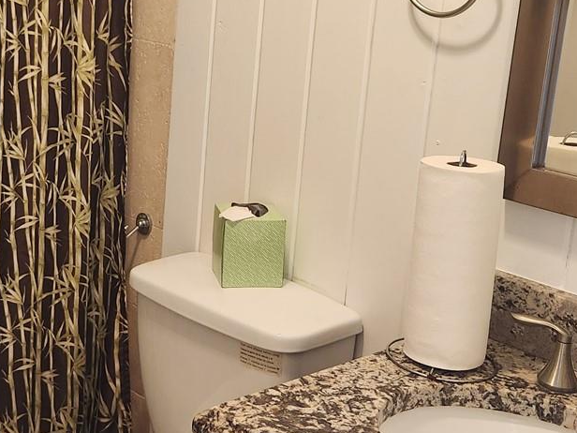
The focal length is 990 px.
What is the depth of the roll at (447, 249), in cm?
139.5
